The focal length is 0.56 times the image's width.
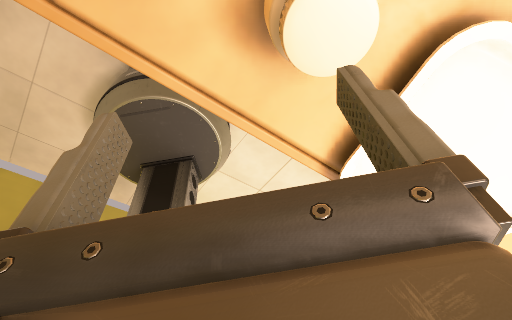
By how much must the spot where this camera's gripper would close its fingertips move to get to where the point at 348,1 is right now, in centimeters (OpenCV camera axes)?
(7.8, -8.2, 5.0)

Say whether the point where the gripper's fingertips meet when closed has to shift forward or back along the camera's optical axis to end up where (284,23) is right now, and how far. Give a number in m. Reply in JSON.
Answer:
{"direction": "forward", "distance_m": 0.056}

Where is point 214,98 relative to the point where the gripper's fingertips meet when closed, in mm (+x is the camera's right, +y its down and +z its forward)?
(-34, -43, 184)

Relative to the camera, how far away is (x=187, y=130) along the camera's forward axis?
1125mm

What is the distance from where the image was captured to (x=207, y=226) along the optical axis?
0.063 meters

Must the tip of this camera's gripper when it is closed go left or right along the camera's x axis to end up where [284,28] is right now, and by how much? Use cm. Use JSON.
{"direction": "right", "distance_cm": 3.5}

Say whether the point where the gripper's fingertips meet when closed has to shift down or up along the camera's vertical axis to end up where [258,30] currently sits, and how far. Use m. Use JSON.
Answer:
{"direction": "up", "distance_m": 0.099}

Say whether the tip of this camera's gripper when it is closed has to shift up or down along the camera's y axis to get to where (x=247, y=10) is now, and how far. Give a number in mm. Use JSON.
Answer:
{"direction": "up", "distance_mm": 113}

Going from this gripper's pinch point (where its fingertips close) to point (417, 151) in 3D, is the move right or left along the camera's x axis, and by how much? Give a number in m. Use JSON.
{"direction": "right", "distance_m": 0.062}

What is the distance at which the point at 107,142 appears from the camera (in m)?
0.133

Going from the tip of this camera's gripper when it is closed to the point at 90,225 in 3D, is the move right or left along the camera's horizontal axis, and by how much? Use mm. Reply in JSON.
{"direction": "left", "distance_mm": 25}

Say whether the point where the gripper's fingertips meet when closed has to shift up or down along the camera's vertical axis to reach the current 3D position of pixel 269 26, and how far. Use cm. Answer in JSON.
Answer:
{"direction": "up", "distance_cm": 8.2}

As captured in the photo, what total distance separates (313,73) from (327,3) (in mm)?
50

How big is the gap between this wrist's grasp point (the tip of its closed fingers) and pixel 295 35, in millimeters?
99

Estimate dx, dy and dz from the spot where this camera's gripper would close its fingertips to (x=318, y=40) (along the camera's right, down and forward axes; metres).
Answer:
(0.061, -0.061, 0.066)

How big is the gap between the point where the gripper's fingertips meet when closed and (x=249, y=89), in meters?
0.181

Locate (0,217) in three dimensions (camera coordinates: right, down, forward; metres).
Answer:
(-1.178, 0.265, 1.339)

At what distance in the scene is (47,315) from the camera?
0.054m

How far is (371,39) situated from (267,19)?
0.281 feet
